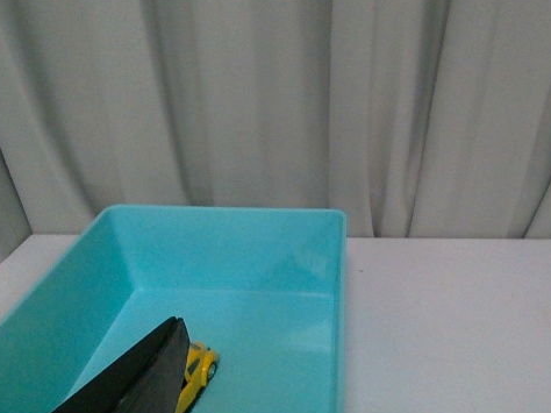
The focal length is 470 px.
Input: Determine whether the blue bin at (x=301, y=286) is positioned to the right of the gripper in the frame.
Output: no
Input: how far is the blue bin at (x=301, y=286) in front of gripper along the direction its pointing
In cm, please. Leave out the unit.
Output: 31.0
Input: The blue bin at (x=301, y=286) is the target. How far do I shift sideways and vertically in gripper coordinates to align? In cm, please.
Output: left 3.3, then down 23.1
